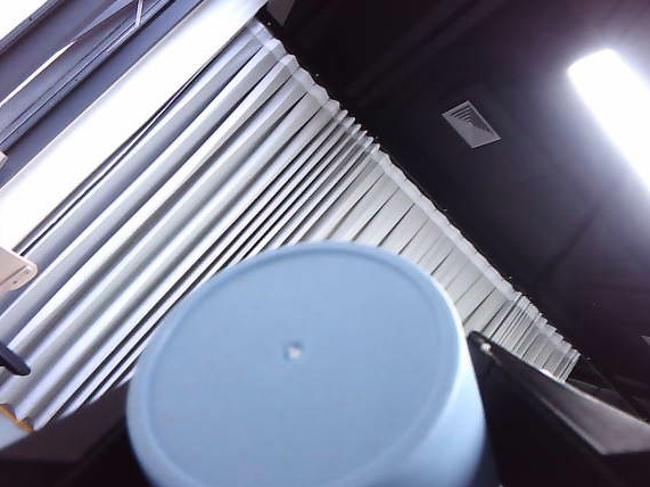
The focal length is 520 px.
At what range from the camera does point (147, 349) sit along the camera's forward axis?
9.3 cm

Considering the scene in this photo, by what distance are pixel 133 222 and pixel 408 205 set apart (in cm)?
170.3

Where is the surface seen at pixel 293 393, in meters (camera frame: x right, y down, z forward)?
(-0.005, 0.024, 0.082)

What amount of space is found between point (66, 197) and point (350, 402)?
9.451 ft

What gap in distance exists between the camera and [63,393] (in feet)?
9.30

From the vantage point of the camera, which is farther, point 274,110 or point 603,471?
point 274,110

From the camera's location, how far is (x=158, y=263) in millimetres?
2885

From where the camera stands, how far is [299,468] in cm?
7.3

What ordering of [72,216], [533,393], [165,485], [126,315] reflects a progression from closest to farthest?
[165,485] < [533,393] < [72,216] < [126,315]

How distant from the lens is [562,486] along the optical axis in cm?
8.8

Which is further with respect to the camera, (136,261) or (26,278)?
(136,261)

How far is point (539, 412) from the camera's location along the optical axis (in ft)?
0.31

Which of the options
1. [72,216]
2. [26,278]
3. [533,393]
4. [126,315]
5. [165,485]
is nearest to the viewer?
[165,485]

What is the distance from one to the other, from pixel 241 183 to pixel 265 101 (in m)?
0.51

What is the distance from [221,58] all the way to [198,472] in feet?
10.12

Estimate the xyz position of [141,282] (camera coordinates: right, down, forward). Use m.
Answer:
(-1.003, 0.216, 2.862)

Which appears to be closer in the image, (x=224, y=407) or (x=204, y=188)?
(x=224, y=407)

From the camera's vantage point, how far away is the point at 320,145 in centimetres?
318.6

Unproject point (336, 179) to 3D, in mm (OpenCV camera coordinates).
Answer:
(72, -404, 3240)

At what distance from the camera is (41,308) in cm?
272.3

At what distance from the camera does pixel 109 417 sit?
0.296 feet

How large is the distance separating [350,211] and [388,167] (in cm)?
39.0

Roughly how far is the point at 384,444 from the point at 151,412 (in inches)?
1.50
